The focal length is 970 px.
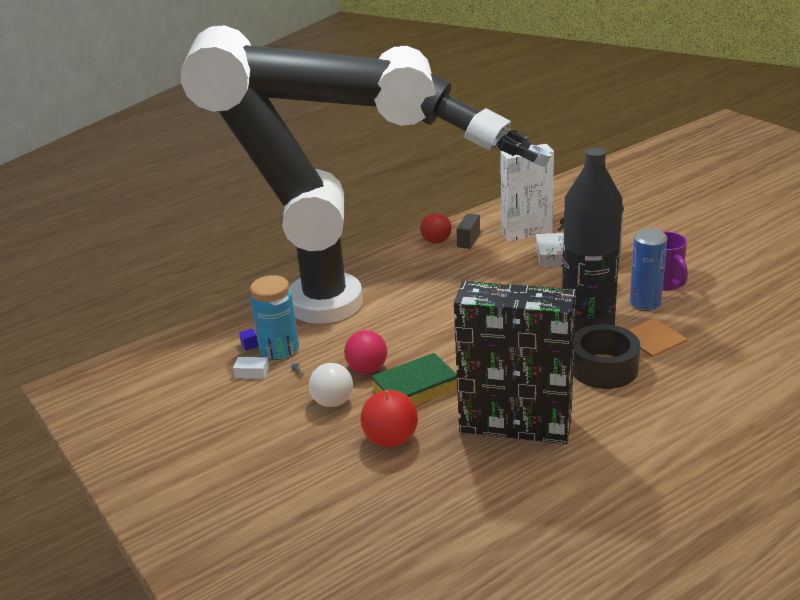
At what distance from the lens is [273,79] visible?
1491mm

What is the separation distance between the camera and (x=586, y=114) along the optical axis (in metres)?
4.190

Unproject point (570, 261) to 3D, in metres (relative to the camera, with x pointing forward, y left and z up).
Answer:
(1.527, -0.269, 0.061)

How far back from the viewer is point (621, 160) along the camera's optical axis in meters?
2.159

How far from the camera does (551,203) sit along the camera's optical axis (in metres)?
1.856

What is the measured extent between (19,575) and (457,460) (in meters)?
1.268

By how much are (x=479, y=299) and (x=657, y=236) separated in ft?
1.452

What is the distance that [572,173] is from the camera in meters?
2.119

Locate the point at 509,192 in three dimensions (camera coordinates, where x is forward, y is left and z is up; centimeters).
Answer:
(182.2, -20.6, 20.2)

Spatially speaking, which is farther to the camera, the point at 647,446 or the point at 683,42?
the point at 683,42

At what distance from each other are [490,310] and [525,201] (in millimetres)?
608

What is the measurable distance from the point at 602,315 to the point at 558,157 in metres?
2.364

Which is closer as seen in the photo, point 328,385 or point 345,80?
point 328,385

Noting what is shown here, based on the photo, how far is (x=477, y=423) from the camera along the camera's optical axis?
138.7 centimetres

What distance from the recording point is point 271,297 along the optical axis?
152.3 centimetres

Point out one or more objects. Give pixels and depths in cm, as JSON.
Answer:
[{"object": "block", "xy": [248, 339], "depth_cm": 161.0}, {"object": "box", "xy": [550, 249], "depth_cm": 178.4}]

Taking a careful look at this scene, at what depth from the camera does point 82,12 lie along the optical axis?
4297 mm

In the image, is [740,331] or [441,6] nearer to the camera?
[740,331]
